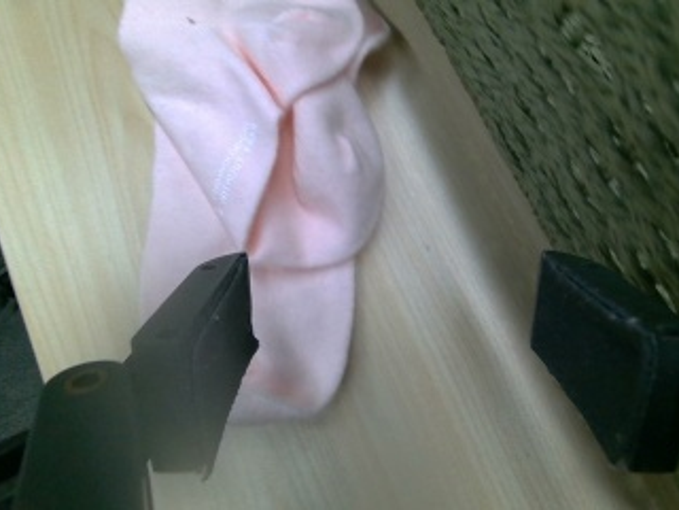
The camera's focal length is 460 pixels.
Looking at this photo, is pixel [75, 277] farther from the camera than pixel [457, 411]? True or false?

true

Looking at this photo, is pixel [43, 358] farther from the camera than pixel [410, 421]? True or false?

true

Can you tell how far pixel [259, 266] is from the camera? Round it.

approximately 6 in

What distance is pixel [172, 120] from the camera at? Round it.

approximately 7 in

Tell me how far into the scene pixel [499, 158] sits, measured from the camera. Round it.

approximately 6 in

how far pixel [499, 158] from pixel [259, 266]
Round it.

approximately 4 in

How far does pixel [172, 120] sit from pixel [43, 358]? Round it.

approximately 4 in

how far away is pixel [457, 411] from pixel [75, 277]
Round it.

approximately 6 in

